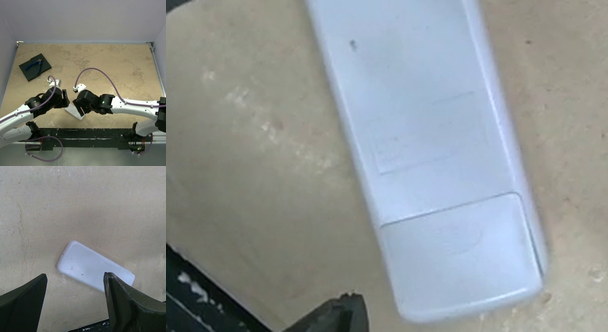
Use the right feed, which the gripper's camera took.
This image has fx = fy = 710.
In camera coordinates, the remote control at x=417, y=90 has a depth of 0.229 metres.
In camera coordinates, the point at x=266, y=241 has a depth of 0.269 metres.
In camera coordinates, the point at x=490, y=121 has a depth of 0.225 metres.
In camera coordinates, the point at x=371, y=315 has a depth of 0.262 metres.
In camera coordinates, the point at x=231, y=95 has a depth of 0.265 metres.
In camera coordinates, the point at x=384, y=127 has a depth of 0.233 metres.
